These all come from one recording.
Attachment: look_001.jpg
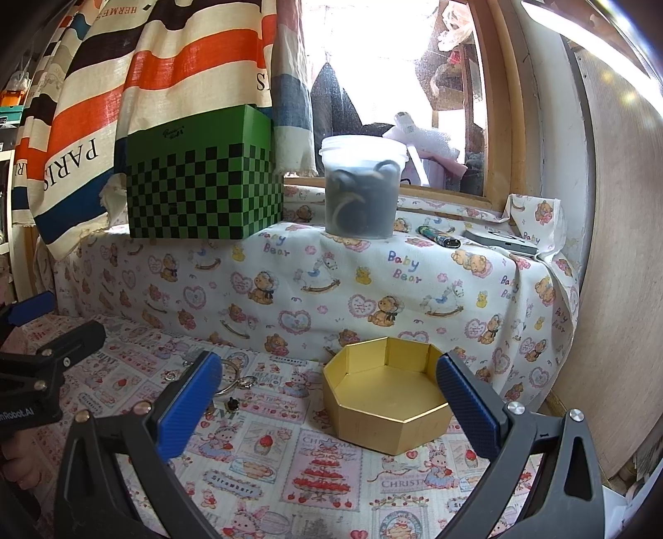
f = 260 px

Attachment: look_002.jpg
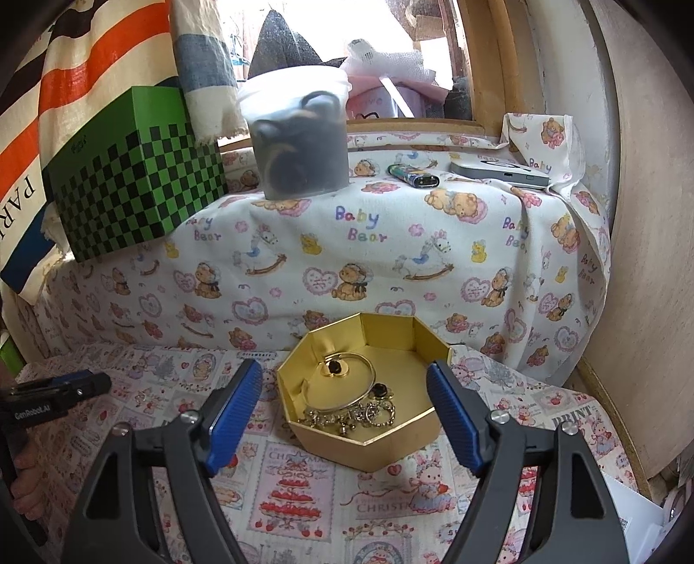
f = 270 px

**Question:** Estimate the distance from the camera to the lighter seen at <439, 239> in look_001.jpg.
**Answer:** 25.0 centimeters

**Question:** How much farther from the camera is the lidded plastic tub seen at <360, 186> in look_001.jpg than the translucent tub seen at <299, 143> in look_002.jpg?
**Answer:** 6.1 centimeters

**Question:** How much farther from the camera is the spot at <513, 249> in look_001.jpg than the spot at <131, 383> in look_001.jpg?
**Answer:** 5.3 centimeters

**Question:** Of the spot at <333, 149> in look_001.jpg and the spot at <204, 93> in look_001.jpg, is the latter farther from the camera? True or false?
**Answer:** true

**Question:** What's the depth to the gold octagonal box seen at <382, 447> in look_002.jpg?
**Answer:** 12.7 centimeters

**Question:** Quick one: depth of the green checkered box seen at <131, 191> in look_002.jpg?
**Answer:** 14.7 centimeters

